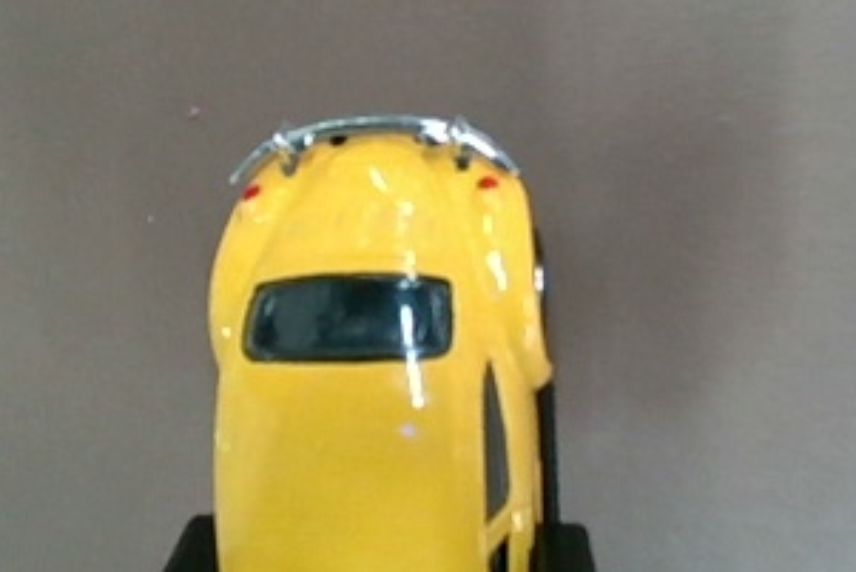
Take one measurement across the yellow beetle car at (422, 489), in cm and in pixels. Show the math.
Real size ≈ 4.2 cm
Edge pixels: (217, 489), (541, 489)
Size in the image = 541 - 217 = 324 px
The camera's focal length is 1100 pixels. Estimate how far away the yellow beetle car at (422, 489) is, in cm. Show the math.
Distance = focal length * real size / size in the image = 1100 * 4.2 / 324 = 14.3 cm
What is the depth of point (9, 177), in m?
0.190
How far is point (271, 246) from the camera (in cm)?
14.4
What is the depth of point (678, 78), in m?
0.171
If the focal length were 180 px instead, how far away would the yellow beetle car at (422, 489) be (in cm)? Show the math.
Distance = focal length * real size / size in the image = 180 * 4.2 / 324 = 2.3 cm
